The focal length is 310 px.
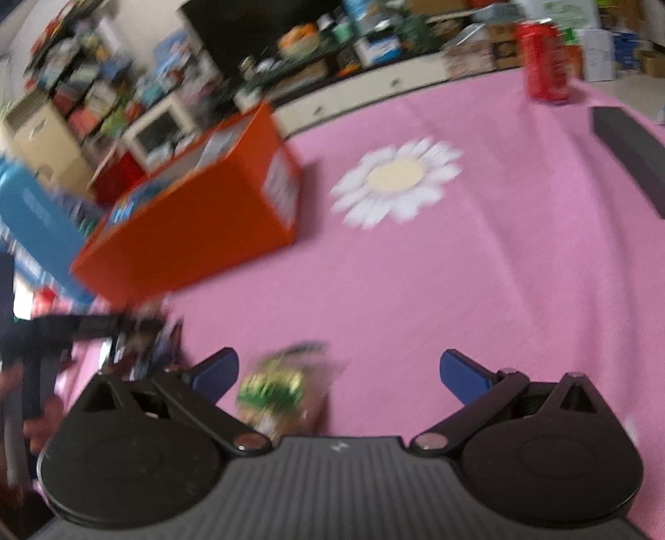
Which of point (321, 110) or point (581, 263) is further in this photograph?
point (321, 110)

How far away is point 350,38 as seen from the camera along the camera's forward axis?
45.76 inches

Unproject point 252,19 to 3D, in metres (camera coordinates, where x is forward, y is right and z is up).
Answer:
(1.184, -0.487, 1.382)

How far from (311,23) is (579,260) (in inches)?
67.05

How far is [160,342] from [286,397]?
0.499 feet

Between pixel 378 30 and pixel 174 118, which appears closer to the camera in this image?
pixel 378 30

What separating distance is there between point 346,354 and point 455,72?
153.7 cm

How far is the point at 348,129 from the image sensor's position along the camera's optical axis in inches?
16.07

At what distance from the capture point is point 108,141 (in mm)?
1605

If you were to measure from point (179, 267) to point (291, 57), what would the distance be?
4.737 feet

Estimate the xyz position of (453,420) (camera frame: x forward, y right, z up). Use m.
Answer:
(0.063, 0.025, -0.033)

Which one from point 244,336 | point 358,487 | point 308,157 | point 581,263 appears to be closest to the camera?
point 358,487

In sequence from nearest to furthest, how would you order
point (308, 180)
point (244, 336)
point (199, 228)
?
point (244, 336) < point (199, 228) < point (308, 180)

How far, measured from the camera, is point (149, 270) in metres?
0.274

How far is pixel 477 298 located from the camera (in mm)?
168

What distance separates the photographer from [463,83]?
1.295 feet

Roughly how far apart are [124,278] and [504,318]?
355 mm

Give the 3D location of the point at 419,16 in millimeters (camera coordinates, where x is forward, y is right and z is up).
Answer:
(978, 341, 1147)

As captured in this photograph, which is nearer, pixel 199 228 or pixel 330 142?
pixel 199 228

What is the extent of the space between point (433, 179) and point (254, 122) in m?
0.175

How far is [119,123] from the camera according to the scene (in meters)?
1.488

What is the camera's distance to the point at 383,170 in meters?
0.297

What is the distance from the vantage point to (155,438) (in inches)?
1.92
